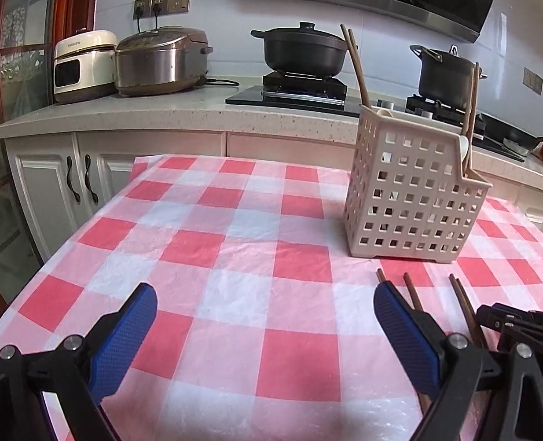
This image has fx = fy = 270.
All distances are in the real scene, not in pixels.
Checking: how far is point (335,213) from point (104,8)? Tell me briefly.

Straight-line distance, point (335,213) to point (104,8): 130.7 centimetres.

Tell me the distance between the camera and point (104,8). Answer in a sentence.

In this image, the depth of point (104,8) is roughly 75.3 centimetres.

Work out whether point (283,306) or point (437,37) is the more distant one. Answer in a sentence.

Of the pair point (283,306) and point (437,37), the one farther out is point (437,37).

